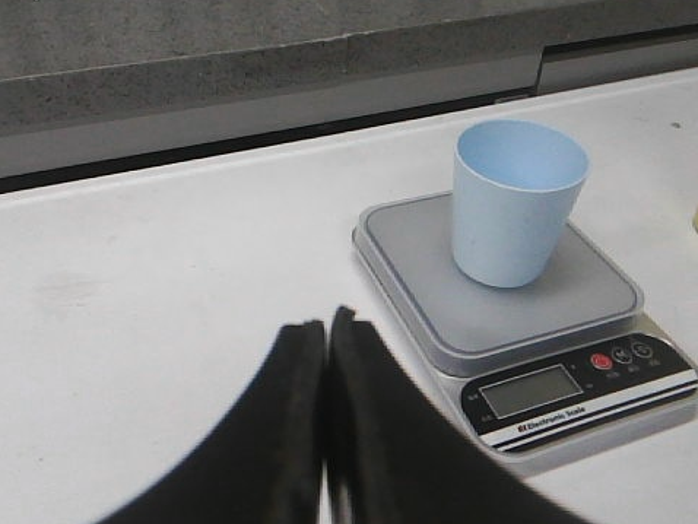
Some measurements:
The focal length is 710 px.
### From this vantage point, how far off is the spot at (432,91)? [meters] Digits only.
0.665

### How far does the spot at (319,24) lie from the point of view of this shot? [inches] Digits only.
23.2

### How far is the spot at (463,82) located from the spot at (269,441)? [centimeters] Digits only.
63.3

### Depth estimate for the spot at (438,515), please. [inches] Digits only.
2.6

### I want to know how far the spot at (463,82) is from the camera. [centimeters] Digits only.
67.5

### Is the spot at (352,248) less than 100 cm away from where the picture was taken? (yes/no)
Yes

